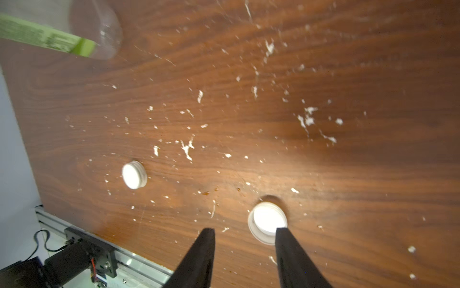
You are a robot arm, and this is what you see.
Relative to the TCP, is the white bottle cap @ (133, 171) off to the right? no
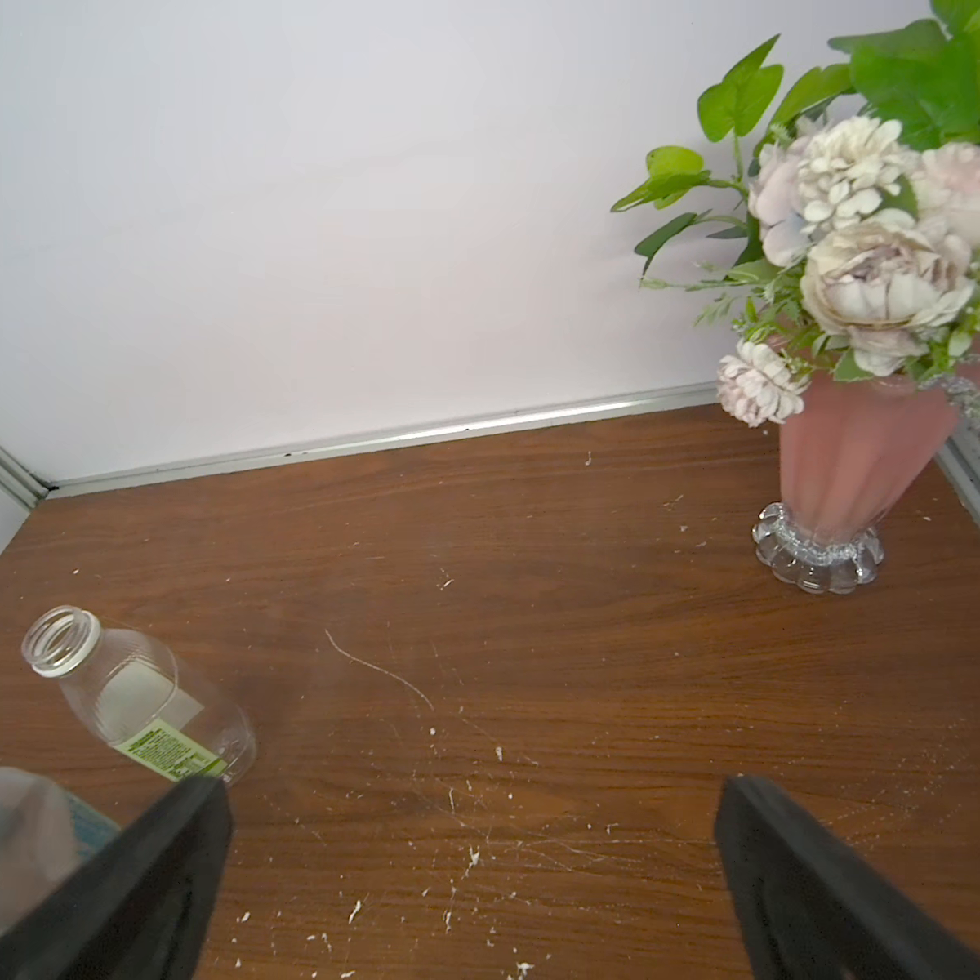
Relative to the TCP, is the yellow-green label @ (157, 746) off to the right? no
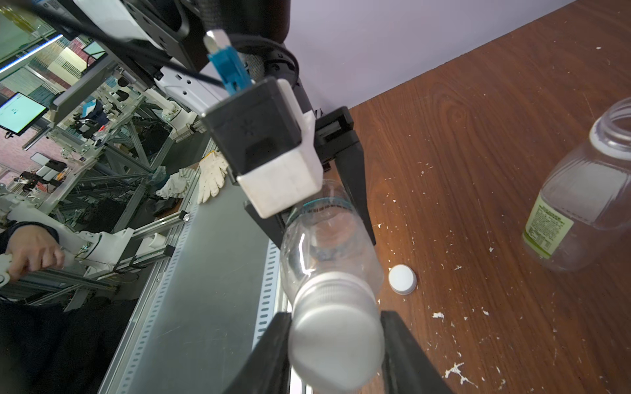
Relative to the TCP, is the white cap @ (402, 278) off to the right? yes
